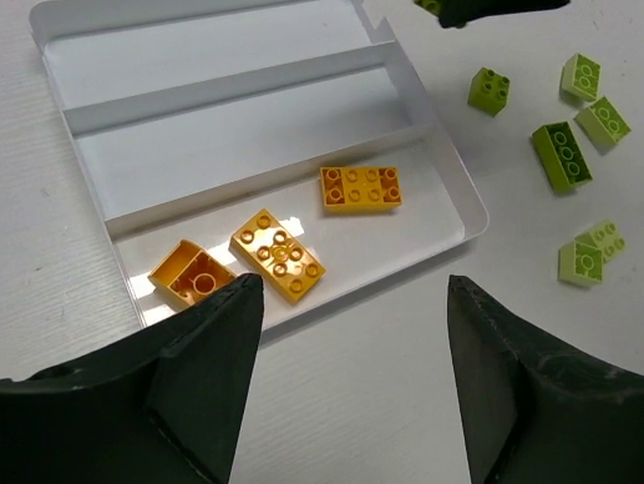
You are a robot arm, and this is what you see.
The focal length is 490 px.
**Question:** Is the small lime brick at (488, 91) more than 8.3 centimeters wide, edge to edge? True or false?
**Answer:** False.

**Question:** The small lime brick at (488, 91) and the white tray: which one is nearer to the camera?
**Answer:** The white tray.

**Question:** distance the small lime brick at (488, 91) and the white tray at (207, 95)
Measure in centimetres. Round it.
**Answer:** 25 centimeters.

